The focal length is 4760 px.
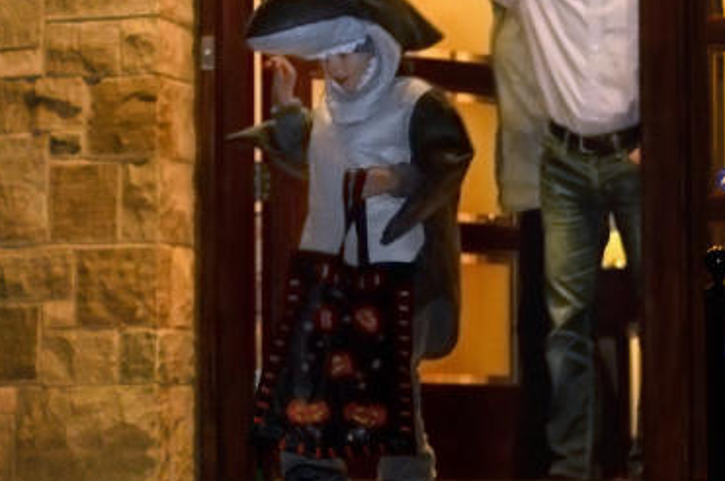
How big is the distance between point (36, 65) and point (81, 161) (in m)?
0.30

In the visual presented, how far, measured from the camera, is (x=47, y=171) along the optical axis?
1255cm

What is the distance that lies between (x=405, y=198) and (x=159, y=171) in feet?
6.99

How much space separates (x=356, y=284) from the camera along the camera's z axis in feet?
33.8

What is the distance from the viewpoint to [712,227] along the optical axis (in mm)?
12803

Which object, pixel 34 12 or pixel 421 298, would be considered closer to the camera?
pixel 421 298

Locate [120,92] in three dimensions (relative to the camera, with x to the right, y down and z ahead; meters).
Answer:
(-0.64, -0.39, 12.49)

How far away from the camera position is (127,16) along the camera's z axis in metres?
12.5

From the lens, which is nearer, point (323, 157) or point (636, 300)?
point (323, 157)

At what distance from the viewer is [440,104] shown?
10531 millimetres

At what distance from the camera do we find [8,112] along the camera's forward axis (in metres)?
12.6

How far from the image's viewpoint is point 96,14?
495 inches

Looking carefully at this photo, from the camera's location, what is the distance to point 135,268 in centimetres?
1237

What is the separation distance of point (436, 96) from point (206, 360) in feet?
7.77

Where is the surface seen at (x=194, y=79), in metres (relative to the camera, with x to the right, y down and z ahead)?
(-0.45, -0.44, 12.84)

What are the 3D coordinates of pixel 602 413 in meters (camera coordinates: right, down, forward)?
(0.67, 0.48, 13.29)

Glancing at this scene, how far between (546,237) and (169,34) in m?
1.35

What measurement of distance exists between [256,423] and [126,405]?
2.06m

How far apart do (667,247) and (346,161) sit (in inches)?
91.8

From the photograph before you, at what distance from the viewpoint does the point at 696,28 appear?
12854 mm

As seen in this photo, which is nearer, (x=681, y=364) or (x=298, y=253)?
(x=298, y=253)
